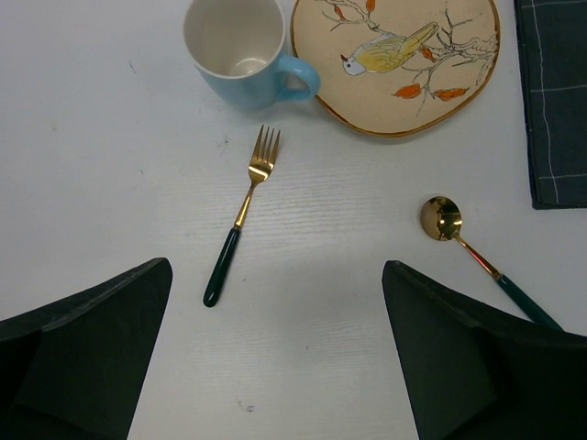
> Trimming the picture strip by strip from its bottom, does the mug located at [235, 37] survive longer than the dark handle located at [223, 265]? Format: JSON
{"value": "yes"}
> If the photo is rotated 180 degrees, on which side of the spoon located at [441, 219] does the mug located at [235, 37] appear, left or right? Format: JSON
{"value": "right"}
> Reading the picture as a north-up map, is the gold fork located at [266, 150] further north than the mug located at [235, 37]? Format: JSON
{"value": "no"}
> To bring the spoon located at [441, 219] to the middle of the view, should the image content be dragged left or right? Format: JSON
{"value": "left"}
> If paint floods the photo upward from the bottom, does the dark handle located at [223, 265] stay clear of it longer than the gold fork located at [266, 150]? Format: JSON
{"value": "no"}
